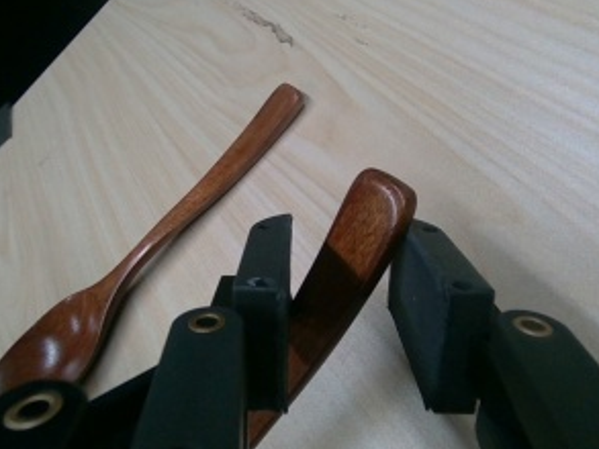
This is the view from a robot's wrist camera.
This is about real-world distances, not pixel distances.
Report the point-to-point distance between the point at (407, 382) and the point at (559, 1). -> 0.132 m
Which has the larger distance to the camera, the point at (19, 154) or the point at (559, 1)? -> the point at (19, 154)
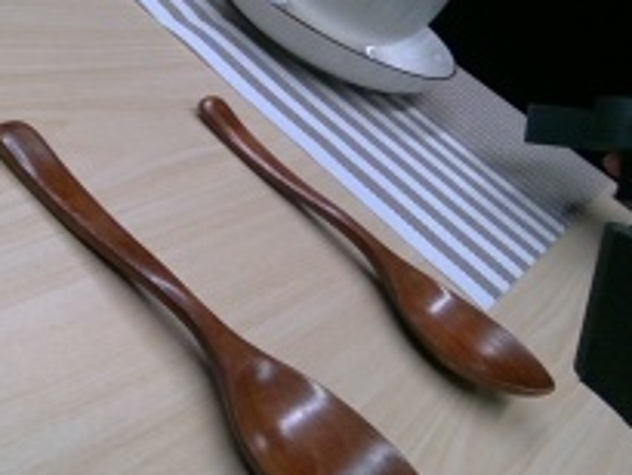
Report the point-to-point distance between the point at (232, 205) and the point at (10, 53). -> 0.114 m
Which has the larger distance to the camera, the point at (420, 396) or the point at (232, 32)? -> the point at (232, 32)
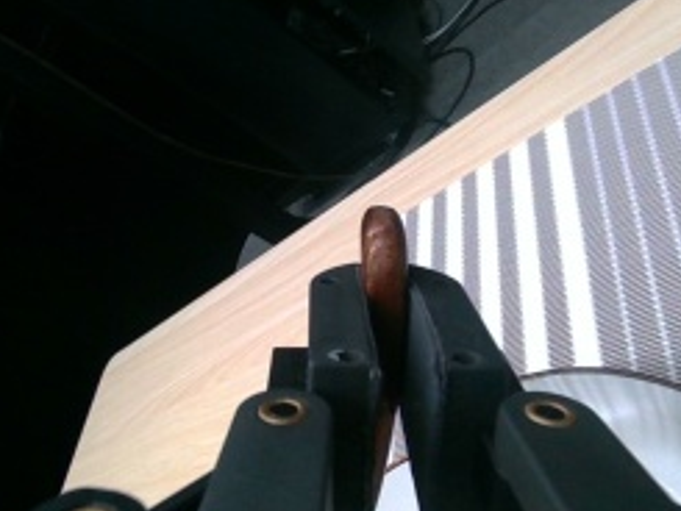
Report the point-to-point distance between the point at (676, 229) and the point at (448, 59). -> 1.651 m
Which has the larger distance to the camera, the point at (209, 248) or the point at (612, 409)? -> the point at (209, 248)
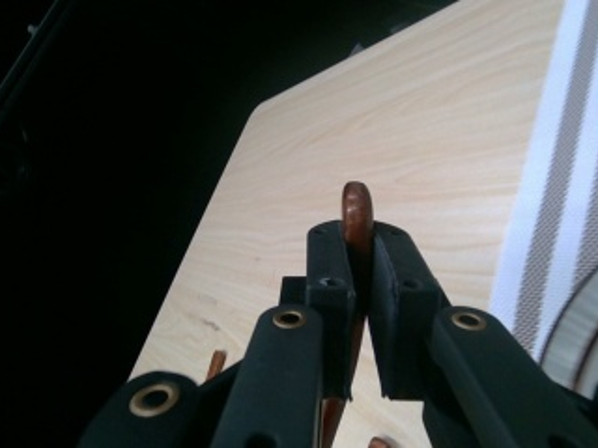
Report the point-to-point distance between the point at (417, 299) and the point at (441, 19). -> 0.364 m
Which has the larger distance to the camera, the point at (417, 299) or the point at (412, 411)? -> the point at (412, 411)
